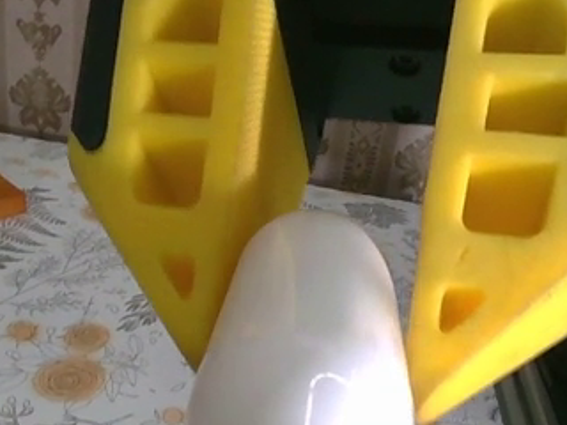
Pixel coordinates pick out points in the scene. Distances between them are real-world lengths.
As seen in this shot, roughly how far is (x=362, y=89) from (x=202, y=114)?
56 mm

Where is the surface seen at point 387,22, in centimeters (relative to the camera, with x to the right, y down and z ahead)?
(2.1, -3.8, 13.8)

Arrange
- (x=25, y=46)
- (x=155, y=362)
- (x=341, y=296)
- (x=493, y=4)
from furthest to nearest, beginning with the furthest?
(x=25, y=46)
(x=155, y=362)
(x=493, y=4)
(x=341, y=296)

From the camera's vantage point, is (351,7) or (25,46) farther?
(25,46)

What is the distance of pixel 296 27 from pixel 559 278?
0.07m

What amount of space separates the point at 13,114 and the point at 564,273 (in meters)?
0.77

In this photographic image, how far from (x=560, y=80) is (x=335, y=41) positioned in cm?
6.3

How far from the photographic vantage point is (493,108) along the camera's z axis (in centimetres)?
9.2

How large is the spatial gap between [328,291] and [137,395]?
343 mm

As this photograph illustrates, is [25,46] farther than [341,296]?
Yes

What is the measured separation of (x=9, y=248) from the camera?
20.16 inches

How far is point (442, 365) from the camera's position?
0.08m

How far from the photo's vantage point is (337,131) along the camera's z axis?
2.411 feet

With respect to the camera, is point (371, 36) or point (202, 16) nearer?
point (202, 16)

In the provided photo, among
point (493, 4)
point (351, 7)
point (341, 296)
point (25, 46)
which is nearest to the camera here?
point (341, 296)

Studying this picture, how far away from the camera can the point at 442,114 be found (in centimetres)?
8.9

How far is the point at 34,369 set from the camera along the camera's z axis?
397mm

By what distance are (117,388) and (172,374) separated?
3.4 centimetres

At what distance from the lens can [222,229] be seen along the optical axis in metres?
0.09

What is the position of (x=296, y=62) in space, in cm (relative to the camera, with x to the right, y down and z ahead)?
(0.2, -2.7, 12.5)

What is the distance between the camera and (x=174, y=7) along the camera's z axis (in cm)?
10.5

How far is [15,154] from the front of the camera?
67.1 centimetres

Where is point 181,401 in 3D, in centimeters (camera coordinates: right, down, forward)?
(-5.8, 10.7, 38.9)
